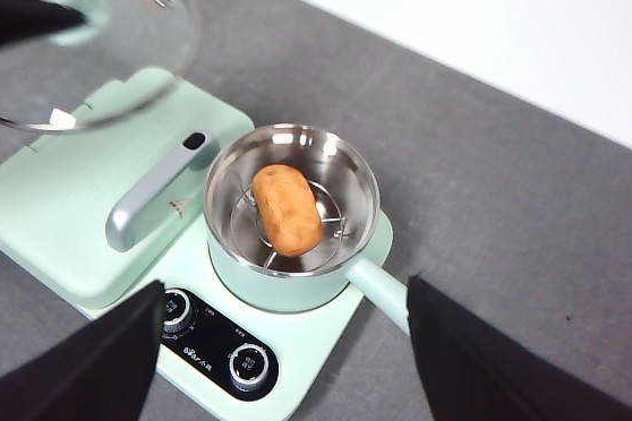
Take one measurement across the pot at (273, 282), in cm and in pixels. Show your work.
Real span ≈ 16.7 cm
Endpoints: (298, 311), (324, 131)
Span in pixels = √((324 − 298)² + (311 − 131)²) = 182 px
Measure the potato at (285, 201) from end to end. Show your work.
Real span ≈ 8.8 cm
Endpoints: (274, 164), (302, 254)
Span in pixels = √((302 − 274)² + (254 − 164)²) = 94 px
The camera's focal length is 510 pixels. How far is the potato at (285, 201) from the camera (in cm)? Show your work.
Depth = focal length × real span ÷ span in pixels = 510 × 8.8 ÷ 94 = 47.7 cm
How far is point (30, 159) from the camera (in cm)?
51.9
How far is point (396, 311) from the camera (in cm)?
42.1
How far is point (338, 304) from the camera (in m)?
0.484
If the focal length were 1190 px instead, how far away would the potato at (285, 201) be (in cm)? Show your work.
Depth = focal length × real span ÷ span in pixels = 1190 × 8.8 ÷ 94 = 111.4 cm
